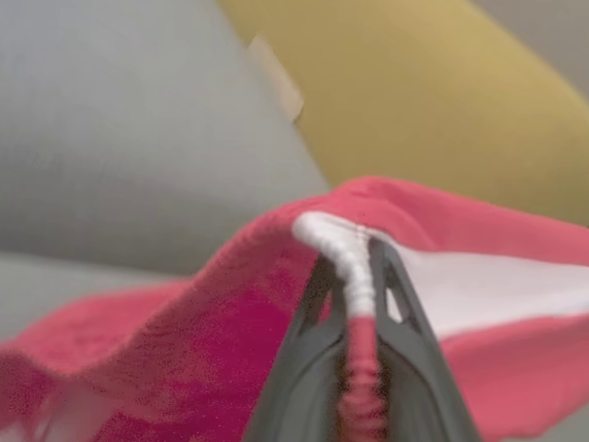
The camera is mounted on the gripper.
[INFO] true distance point (x=94, y=62) to point (x=123, y=6): 169 mm.
[INFO] true distance point (x=141, y=26) to point (x=189, y=28): 144 mm.
[INFO] true distance point (x=333, y=148) to point (x=187, y=165): 360 mm.
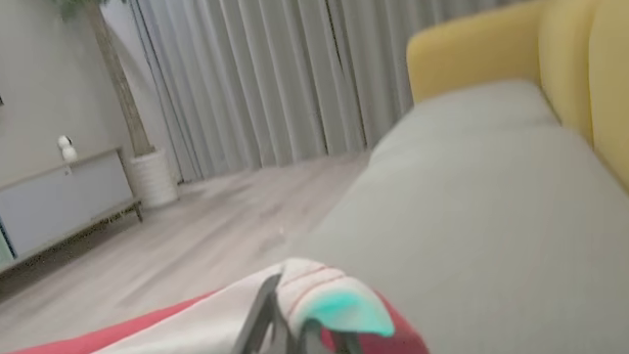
[INFO] true distance point (x=172, y=163) to the grey sofa seat located at (x=536, y=279): 3991 mm.
[INFO] true distance point (x=30, y=254) to point (x=100, y=49): 1636 mm.
[INFO] true distance point (x=128, y=114) to point (x=463, y=175): 2975 mm.
